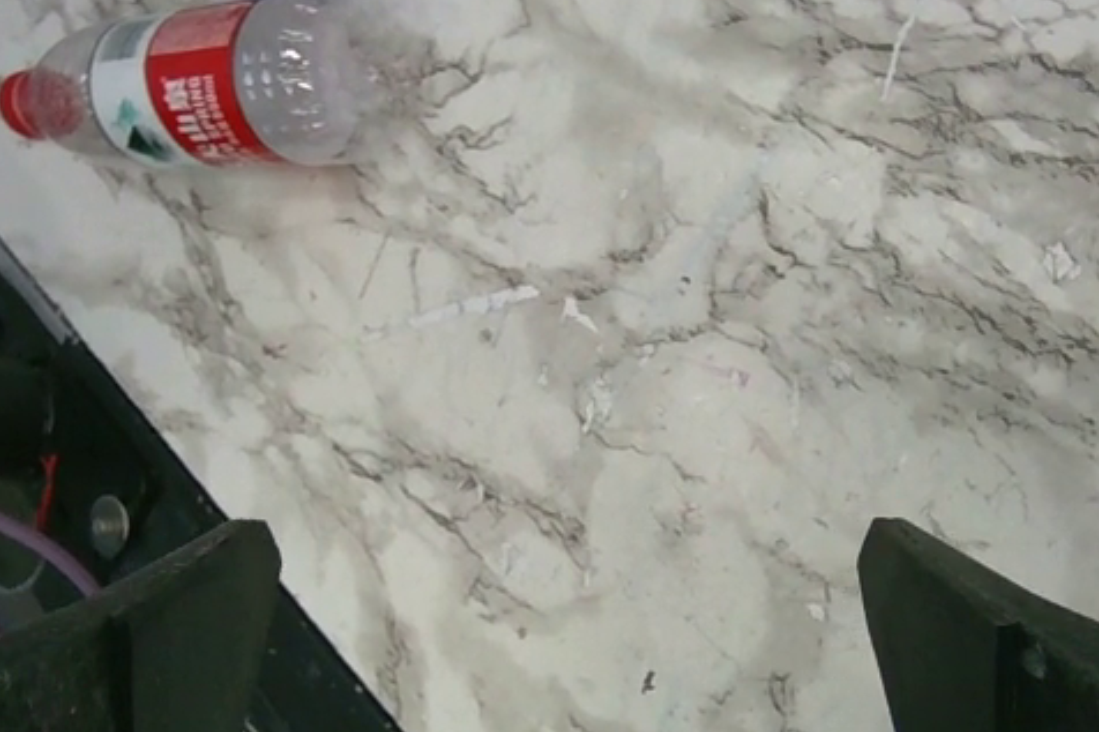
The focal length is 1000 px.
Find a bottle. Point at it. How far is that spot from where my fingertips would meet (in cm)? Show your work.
Where the fingertips would meet: at (561, 537), depth ~ 14.9 cm
Bottle: at (236, 81), depth ~ 35.8 cm
Forward = object depth - fingertip depth = 35.8 - 14.9 = 20.9 cm
Right of the fingertips ~ -12.7 cm
Down from the fingertips ~ -13.8 cm
Total distance = sqrt(forward**2 + right**2 + down**2) = sqrt(20.9**2 + (-12.7)**2 + (-13.8)**2) = 28.1 cm
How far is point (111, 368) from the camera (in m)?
0.494
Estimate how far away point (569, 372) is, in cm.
35.7
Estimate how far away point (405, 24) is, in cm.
40.1
